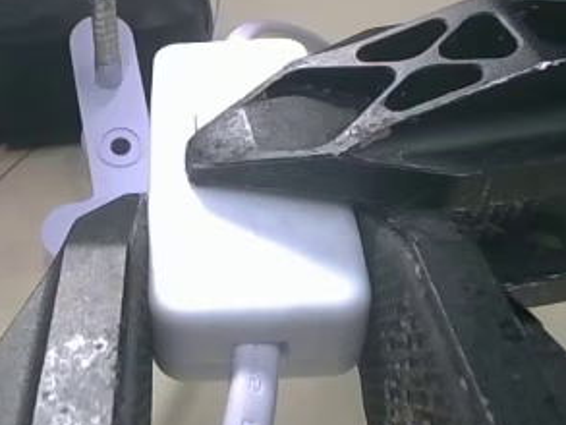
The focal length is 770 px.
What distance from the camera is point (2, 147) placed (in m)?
0.37

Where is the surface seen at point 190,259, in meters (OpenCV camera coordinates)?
(-0.010, 0.005, 0.082)

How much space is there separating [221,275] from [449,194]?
0.087ft

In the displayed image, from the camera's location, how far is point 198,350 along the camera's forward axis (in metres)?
0.08

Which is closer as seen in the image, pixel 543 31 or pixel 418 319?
pixel 418 319

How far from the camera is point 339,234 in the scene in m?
0.09

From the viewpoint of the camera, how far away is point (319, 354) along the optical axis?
0.08 metres

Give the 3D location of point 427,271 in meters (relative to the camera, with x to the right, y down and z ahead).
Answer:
(0.013, 0.005, 0.073)

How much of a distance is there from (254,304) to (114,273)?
15 mm

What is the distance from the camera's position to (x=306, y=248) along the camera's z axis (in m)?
0.08

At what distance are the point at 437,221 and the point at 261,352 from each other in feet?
0.08

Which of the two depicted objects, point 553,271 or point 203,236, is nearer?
point 203,236

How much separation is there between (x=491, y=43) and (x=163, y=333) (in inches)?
2.04

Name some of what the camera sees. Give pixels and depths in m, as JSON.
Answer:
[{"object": "switch", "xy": [250, 242], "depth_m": 0.084}]

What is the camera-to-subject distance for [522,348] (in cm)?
6.7

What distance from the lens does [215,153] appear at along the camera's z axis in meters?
0.09

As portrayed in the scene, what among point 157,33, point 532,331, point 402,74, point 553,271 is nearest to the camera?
point 532,331

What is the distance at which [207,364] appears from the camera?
0.273ft
